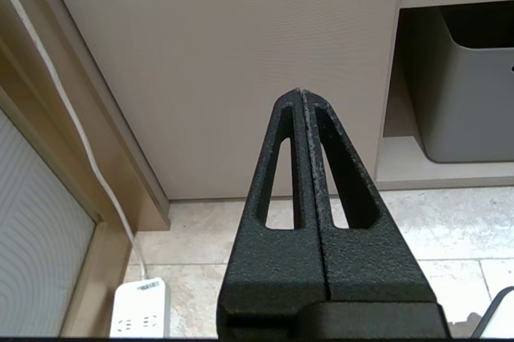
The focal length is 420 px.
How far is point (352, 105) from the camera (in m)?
0.647
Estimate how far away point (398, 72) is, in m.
1.001
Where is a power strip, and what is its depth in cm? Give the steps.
Location: (142, 296)
Endpoints: (113, 307), (169, 307)
Size in pixels = 169 − 113 = 56 px
Actual size ≈ 10.0 cm
Distance = focal length × actual size ÷ size in pixels = 420 × 10.0 ÷ 56 = 75.0 cm
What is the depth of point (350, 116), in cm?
66.9
